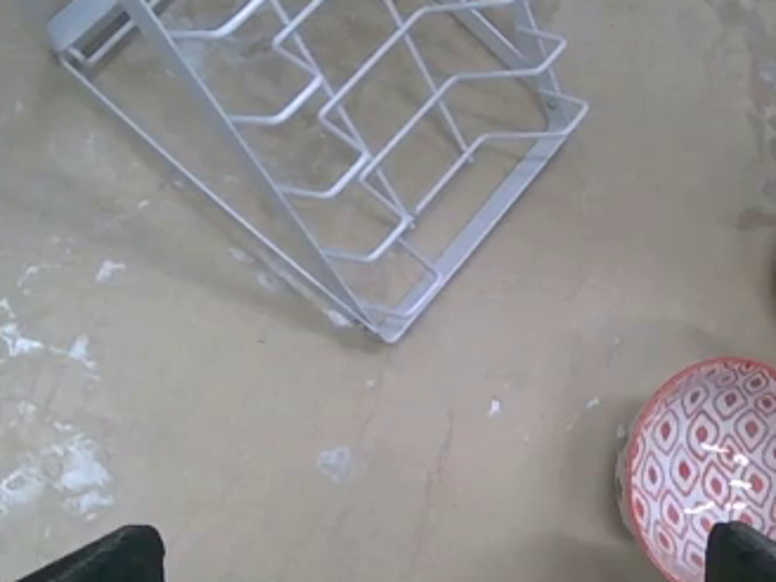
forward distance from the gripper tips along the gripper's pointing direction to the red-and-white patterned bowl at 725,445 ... 21 cm.
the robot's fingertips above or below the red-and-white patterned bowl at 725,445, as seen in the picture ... Below.
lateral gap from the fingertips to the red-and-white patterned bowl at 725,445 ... 13 cm right.
